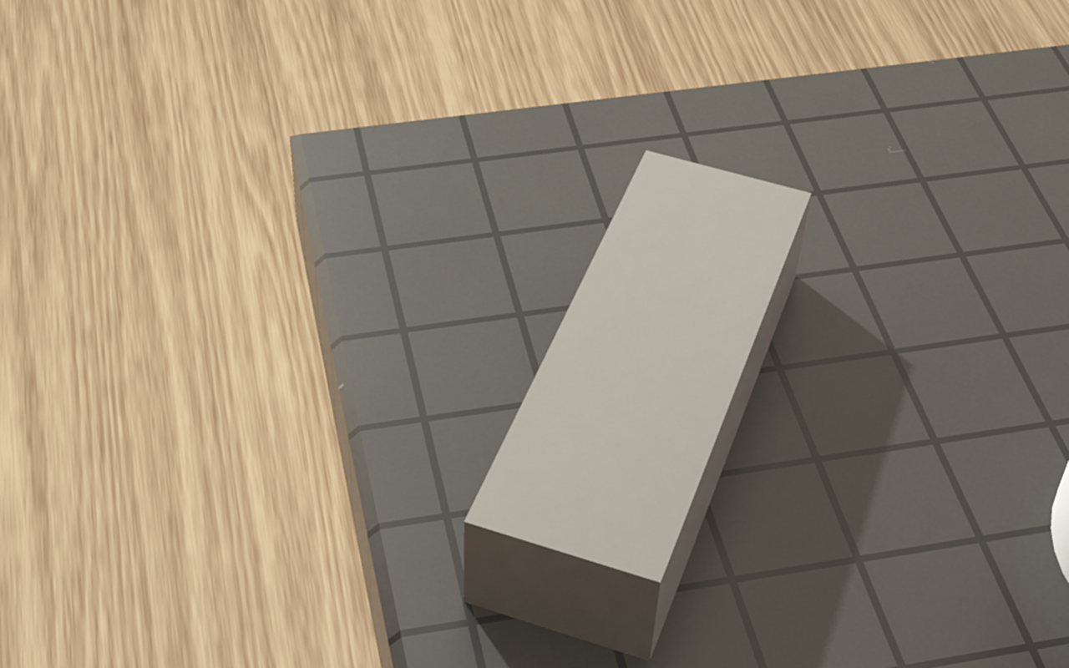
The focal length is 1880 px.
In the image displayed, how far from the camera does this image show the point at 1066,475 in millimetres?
301

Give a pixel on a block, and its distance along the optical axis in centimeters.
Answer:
[635,407], 29.4 centimeters

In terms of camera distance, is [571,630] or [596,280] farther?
[596,280]

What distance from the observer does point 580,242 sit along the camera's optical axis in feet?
1.143

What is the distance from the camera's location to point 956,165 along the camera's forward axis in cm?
36.6

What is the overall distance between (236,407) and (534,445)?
122.4 centimetres

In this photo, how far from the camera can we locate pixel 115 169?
1.675 metres

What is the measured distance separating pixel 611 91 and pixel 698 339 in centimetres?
148.5

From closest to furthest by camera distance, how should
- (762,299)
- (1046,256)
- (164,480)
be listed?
(762,299), (1046,256), (164,480)

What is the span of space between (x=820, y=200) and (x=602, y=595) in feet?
0.366

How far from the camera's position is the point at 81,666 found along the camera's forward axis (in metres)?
1.321

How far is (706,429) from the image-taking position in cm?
29.1

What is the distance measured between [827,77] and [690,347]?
4.07 inches

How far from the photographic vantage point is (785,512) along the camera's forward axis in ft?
1.006

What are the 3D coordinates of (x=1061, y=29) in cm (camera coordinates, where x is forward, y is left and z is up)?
(185.8, -52.1, 30.1)

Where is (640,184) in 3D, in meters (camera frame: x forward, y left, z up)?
(0.329, -0.019, 0.026)

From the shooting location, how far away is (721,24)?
1846 mm

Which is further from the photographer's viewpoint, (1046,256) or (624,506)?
(1046,256)
